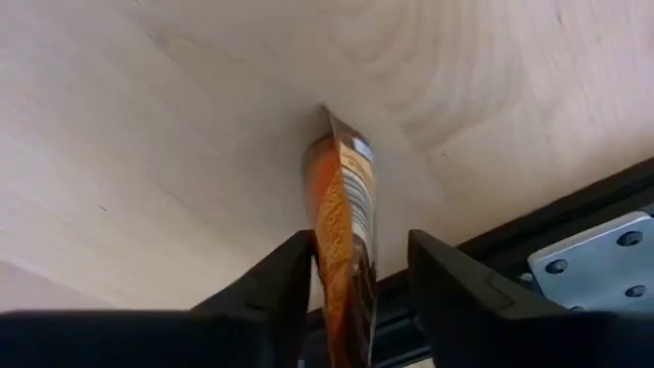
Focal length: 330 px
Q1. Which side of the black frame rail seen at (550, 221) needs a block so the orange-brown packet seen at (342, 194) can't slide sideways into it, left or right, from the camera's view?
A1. Left.

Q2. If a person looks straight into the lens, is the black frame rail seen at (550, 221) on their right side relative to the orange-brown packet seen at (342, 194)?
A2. No.

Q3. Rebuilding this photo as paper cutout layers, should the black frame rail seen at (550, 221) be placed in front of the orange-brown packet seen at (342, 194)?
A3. No.

